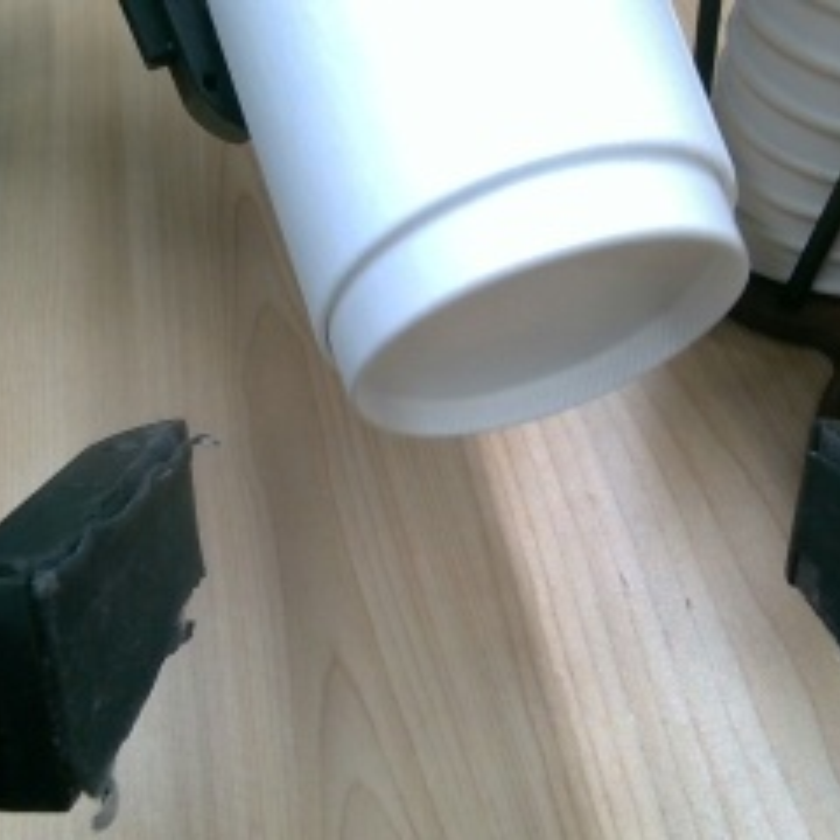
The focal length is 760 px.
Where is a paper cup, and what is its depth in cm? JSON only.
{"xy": [498, 173], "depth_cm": 8.7}
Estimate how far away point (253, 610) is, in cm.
21.2
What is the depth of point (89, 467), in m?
0.082
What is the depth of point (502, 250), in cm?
8.7
